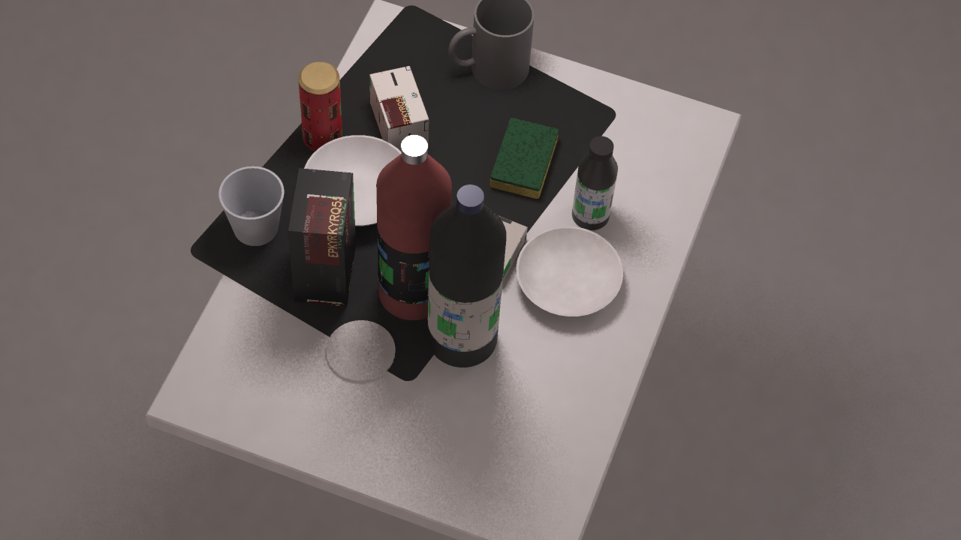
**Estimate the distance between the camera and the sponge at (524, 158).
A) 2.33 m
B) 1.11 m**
A

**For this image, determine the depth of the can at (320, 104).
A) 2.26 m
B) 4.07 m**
A

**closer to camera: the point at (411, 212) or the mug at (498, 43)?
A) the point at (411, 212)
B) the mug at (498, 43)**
A

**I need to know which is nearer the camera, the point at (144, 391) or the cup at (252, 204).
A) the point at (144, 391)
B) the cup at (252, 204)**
B

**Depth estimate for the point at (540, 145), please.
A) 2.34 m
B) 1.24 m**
A

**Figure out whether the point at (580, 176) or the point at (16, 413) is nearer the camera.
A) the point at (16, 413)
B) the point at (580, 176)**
B

